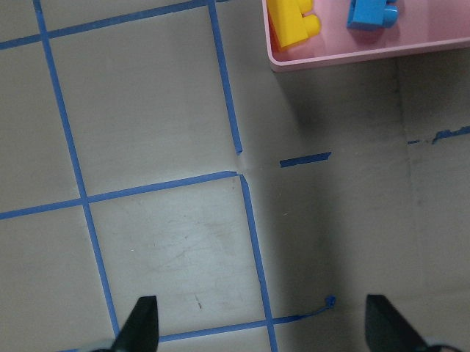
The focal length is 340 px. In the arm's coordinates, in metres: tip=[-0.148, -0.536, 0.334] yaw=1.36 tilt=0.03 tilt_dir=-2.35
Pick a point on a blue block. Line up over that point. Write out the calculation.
Blue block: pixel (369, 15)
Going straight down, the gripper lands at: (253, 194)
Offset right in the image ≈ 0.147 m
Offset up in the image ≈ 0.232 m
Image right, in the arm's axes = (cos(yaw), sin(yaw)) = (cos(1.36), sin(1.36)) = (0.209, 0.978)
Image up, in the arm's axes = (-sin(yaw), cos(yaw)) = (-0.978, 0.209)
Move = offset right × image right + offset up × image up = 0.147 × (0.209, 0.978) + 0.232 × (-0.978, 0.209) = (-0.196, 0.192) m
Target = tip + move = (-0.148, -0.536) + (-0.196, 0.192) = (-0.344, -0.344) m
Length of the move = √((-0.196)² + 0.192²) = 0.274 m
Already lined up (within 0.02 m)? 0.274 ≥ 0.02, so no
